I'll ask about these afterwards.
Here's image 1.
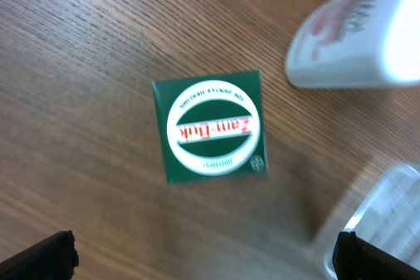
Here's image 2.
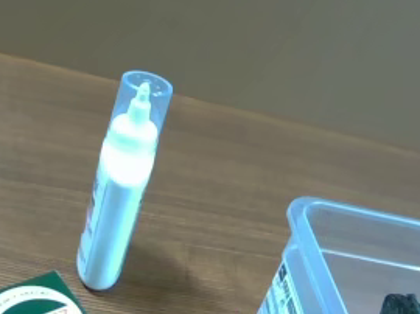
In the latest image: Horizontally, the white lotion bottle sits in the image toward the left.
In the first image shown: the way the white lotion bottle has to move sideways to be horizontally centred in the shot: left.
